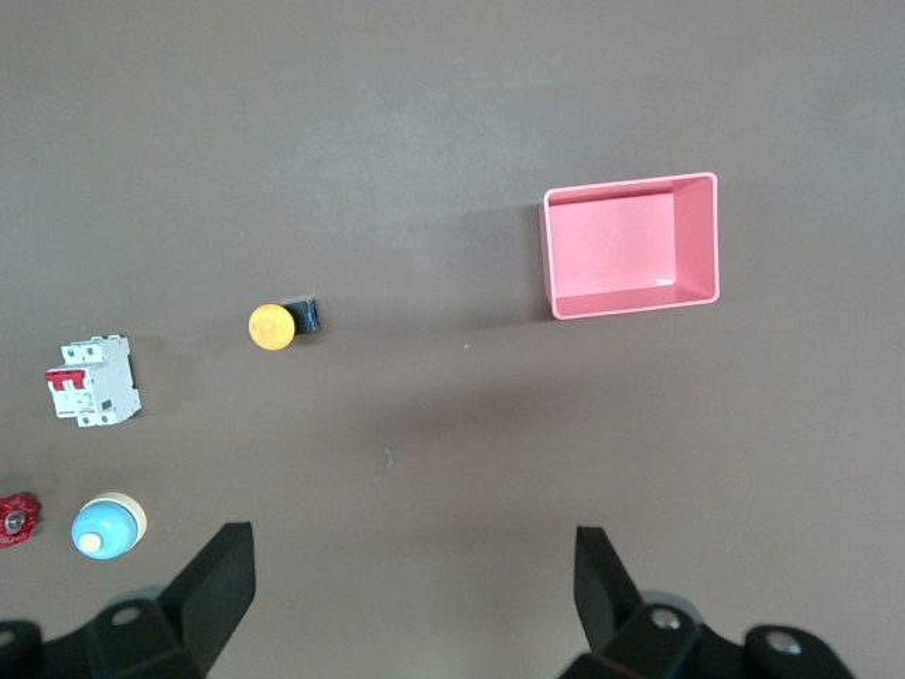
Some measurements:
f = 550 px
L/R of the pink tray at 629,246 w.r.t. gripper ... right
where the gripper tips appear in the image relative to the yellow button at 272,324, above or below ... below
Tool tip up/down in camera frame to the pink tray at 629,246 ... up
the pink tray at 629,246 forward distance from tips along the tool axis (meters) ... 0.374
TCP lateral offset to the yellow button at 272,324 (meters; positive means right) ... -0.138
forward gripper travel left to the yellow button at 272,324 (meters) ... 0.294
